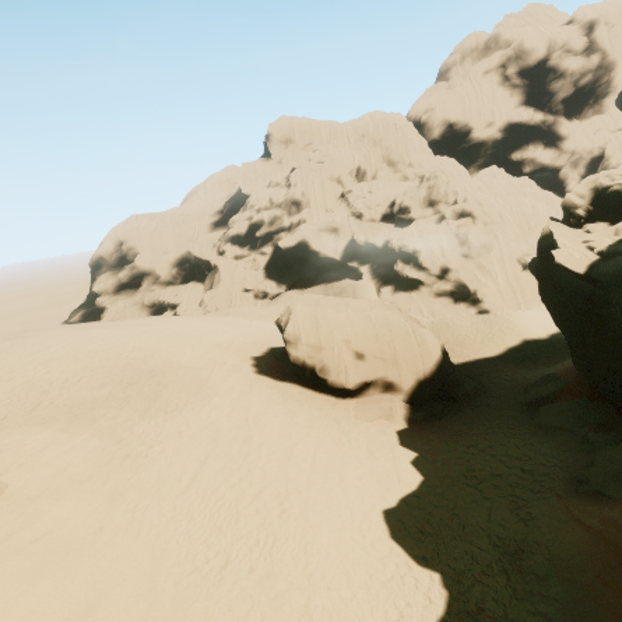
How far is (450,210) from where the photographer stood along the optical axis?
45.8 meters

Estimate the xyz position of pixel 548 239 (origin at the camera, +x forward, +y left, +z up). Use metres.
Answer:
(20.67, -11.15, 3.30)

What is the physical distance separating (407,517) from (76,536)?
387 inches

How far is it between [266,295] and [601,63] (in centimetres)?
6990

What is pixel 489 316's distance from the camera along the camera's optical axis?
35.3 m

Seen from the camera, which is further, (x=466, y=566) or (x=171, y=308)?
(x=171, y=308)

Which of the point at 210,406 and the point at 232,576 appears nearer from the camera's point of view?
the point at 232,576

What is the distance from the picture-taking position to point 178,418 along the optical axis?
1906 centimetres

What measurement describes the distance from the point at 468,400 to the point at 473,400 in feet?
0.74

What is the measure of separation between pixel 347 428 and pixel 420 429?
3425 millimetres

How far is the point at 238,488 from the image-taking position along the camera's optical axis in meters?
15.0

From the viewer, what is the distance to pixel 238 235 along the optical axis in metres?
65.1

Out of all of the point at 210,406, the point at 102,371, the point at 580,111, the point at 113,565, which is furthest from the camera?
the point at 580,111

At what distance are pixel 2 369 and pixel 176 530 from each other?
17.4 m

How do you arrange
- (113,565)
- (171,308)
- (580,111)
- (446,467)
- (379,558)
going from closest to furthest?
(113,565) < (379,558) < (446,467) < (171,308) < (580,111)

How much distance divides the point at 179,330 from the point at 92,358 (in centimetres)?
909

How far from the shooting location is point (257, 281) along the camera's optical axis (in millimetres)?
61002

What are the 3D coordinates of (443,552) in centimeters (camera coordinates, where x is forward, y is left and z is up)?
(1275, -393, -715)

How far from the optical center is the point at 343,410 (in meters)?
21.5

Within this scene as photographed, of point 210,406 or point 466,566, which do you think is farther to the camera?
point 210,406

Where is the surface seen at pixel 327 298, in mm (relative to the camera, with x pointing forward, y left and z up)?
(27944, -1086, 734)

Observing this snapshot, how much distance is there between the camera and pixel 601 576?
10.5 metres

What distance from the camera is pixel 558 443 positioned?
1772 cm
